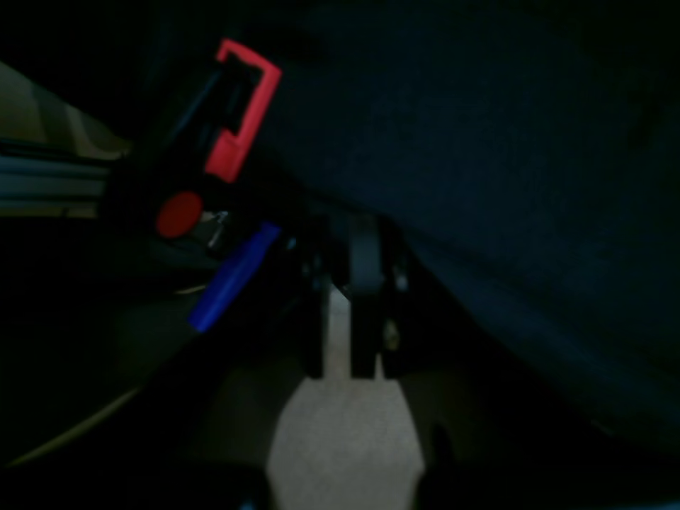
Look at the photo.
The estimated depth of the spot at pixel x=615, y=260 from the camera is 12 centimetres.
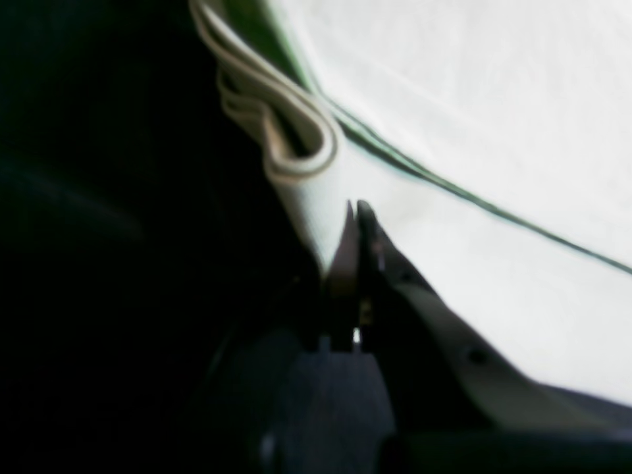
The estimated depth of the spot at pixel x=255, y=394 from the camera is 6 centimetres.
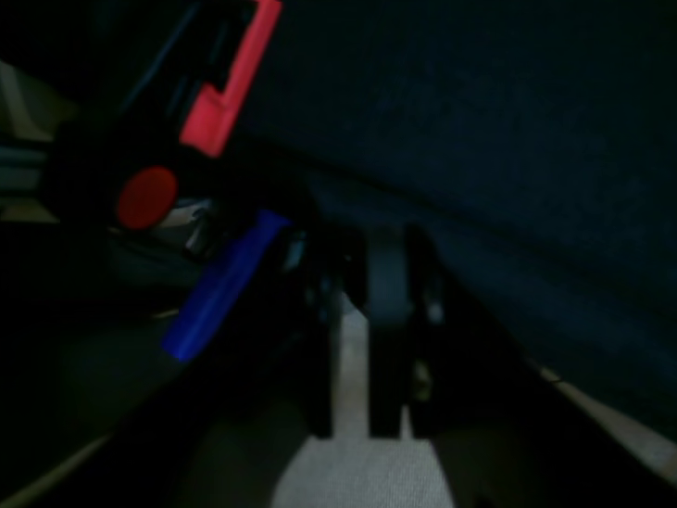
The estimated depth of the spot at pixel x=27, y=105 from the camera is 113 centimetres.
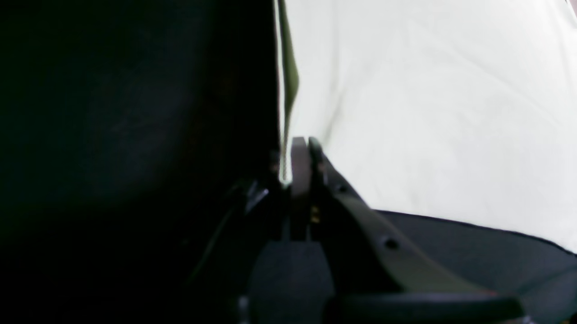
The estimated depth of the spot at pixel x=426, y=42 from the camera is 20 centimetres.
